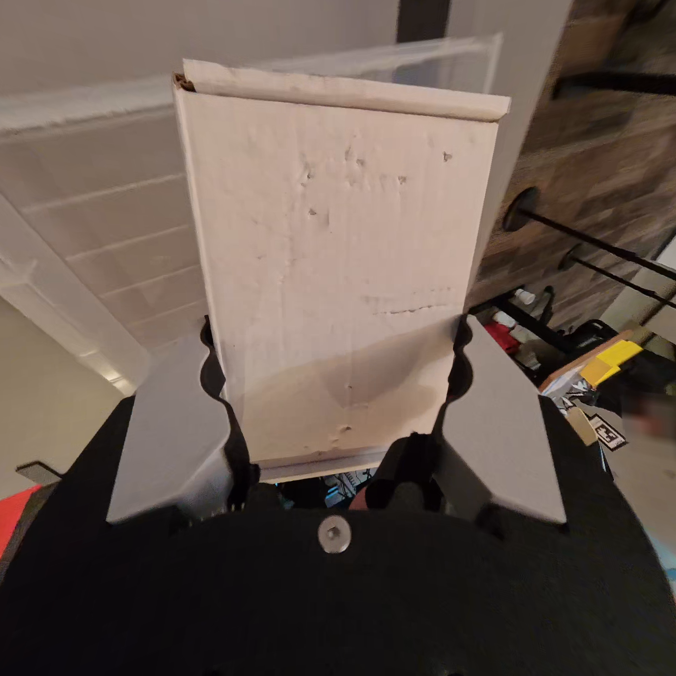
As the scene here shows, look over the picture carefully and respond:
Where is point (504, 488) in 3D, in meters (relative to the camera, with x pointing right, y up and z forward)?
(0.035, -0.032, 0.060)

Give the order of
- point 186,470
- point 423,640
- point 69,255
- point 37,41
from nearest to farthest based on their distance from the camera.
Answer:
point 423,640
point 186,470
point 37,41
point 69,255

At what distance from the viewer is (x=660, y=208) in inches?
101.02

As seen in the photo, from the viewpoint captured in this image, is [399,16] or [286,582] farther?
[399,16]

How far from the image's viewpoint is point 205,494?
0.06 meters

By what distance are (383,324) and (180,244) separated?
200 millimetres

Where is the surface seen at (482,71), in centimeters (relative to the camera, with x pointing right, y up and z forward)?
(13.1, 24.2, 25.7)

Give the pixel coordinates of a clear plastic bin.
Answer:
(91, 226)

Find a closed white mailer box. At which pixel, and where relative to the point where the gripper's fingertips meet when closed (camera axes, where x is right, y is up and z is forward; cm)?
[339, 238], offset (0.0, 2.1, -5.2)

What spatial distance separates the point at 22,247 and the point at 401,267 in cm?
23.1

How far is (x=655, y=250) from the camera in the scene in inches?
128.19

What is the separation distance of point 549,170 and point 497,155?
1.70 metres

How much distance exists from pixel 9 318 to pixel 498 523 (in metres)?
0.32

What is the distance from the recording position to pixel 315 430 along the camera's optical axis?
135 millimetres

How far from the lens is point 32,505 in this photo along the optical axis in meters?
0.85

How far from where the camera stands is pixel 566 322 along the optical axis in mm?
3522

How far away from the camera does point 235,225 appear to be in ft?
0.30

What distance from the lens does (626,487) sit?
468.4 centimetres

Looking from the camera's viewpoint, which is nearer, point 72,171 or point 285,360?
point 285,360
